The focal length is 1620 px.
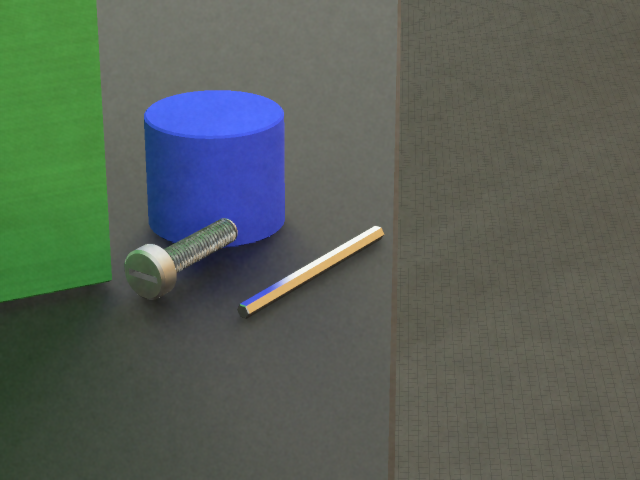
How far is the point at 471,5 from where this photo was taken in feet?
12.88

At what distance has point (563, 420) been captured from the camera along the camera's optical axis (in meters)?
2.12

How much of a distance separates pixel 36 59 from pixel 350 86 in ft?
0.90

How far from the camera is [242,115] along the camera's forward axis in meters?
0.62

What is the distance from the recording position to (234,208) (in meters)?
0.61

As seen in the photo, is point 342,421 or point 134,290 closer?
point 342,421

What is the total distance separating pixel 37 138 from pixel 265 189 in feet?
0.33

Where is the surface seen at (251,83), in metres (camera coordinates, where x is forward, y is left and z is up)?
(0.797, 0.034, 0.077)

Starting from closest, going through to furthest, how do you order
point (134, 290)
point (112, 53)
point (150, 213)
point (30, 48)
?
point (30, 48) < point (134, 290) < point (150, 213) < point (112, 53)

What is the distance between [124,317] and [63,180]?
52 millimetres

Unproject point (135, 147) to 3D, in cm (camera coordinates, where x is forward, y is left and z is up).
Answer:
(71.6, 8.2, 4.1)

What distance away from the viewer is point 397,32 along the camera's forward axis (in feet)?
2.88

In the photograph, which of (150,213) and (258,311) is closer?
(258,311)

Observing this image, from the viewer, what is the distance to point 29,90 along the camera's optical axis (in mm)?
544

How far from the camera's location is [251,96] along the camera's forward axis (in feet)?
2.10

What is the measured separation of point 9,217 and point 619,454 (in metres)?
1.59

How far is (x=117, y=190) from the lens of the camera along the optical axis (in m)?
0.67
